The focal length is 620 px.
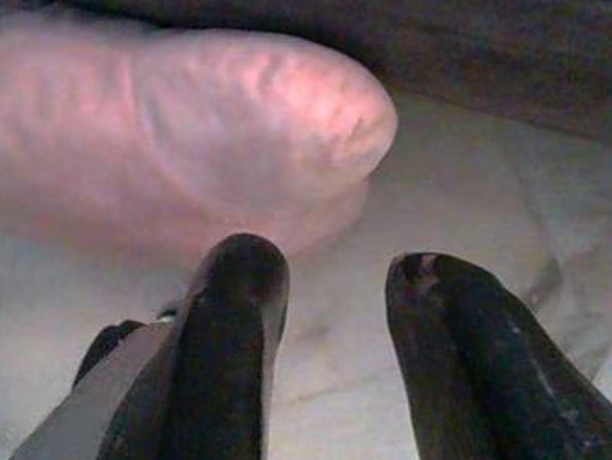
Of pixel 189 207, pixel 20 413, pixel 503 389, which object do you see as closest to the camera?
pixel 503 389

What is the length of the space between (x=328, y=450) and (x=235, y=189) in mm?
387

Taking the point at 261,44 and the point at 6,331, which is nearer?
the point at 261,44

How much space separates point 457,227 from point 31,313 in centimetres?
45.0

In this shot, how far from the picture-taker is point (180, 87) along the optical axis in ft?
0.922

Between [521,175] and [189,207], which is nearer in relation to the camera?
[189,207]

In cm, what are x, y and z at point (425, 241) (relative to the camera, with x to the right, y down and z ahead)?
(11.8, 1.1, 63.0)

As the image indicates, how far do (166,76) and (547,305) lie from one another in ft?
1.598

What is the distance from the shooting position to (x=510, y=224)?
0.638 metres

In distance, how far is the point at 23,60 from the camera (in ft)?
0.970

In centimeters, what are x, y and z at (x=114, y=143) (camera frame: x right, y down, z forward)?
(-9.7, -4.4, 30.5)

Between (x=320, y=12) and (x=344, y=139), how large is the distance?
57mm

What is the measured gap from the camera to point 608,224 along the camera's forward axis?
2.121 feet

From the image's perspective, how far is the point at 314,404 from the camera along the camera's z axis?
616mm

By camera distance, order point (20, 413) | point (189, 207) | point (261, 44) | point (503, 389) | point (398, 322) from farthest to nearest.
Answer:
point (20, 413) → point (189, 207) → point (261, 44) → point (398, 322) → point (503, 389)

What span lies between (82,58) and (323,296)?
0.385m

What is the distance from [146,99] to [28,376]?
0.457m

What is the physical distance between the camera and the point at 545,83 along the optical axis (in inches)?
12.07

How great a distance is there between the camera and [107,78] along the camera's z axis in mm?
291

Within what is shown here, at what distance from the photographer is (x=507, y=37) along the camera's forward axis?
0.271 m

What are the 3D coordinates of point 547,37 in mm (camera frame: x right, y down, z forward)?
(100, -81, 267)

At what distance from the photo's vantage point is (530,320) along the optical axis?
0.075 meters
